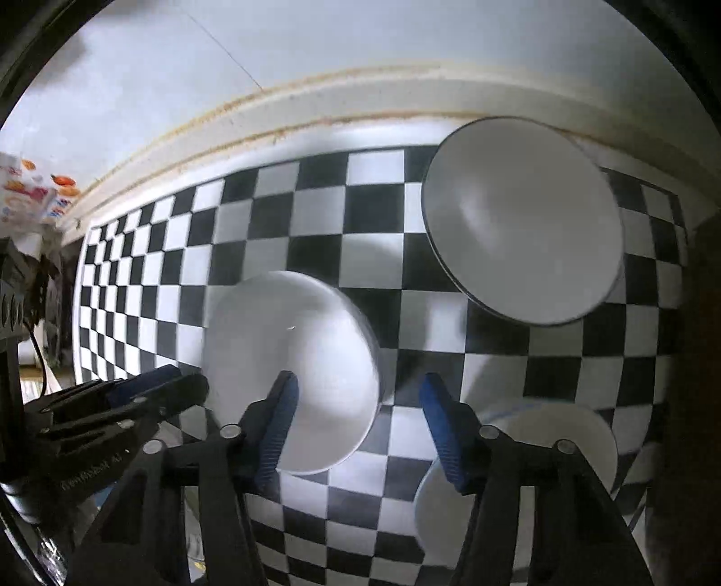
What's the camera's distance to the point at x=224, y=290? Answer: Its depth is about 220 millimeters.
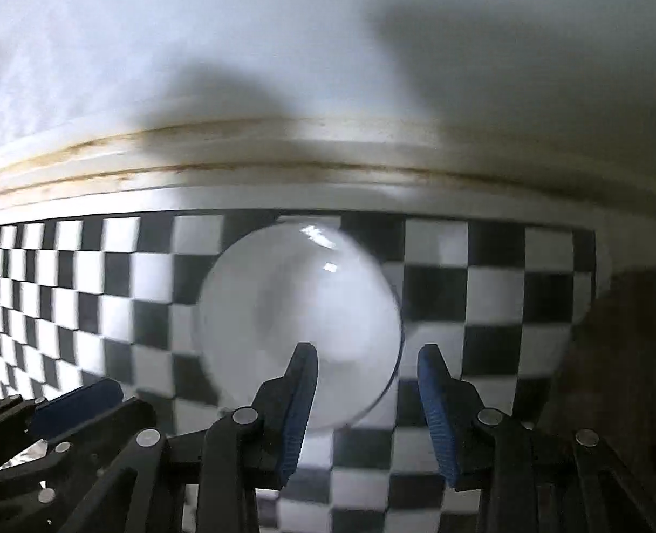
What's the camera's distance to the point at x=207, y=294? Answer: Its depth is about 170 millimeters.
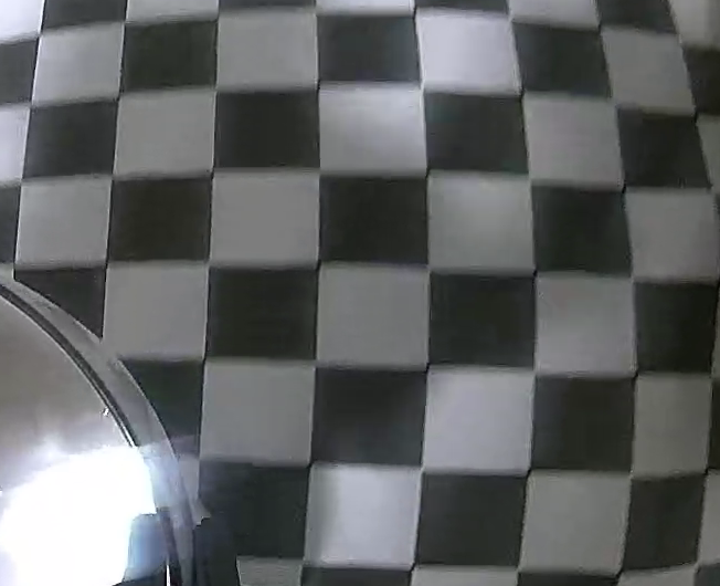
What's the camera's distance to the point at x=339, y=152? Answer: Its depth is about 276 millimeters.
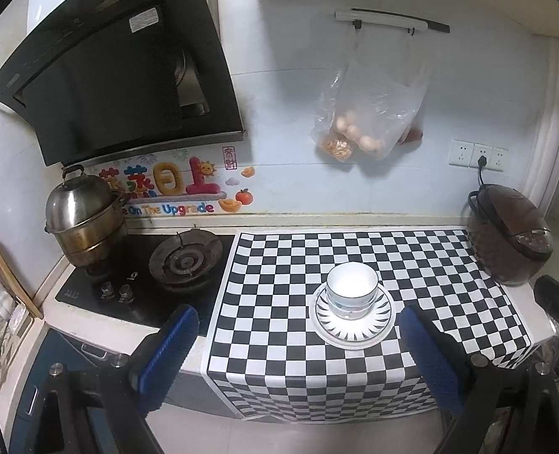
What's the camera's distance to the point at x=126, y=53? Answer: Its depth is about 403 millimeters.
